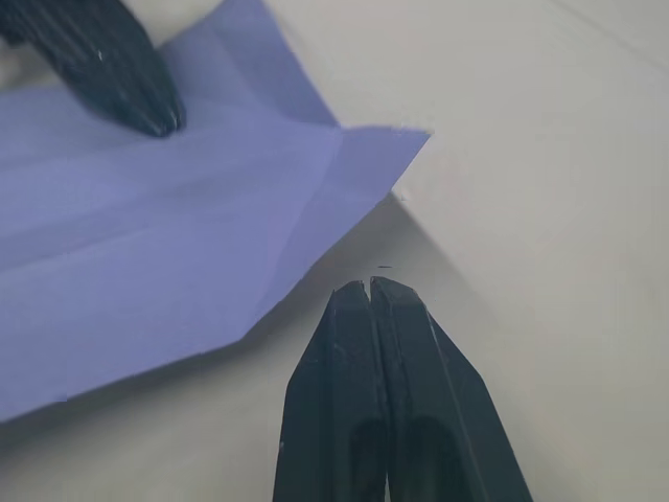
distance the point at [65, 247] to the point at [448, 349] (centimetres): 12.2
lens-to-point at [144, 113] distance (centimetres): 14.6
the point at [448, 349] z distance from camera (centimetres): 6.9
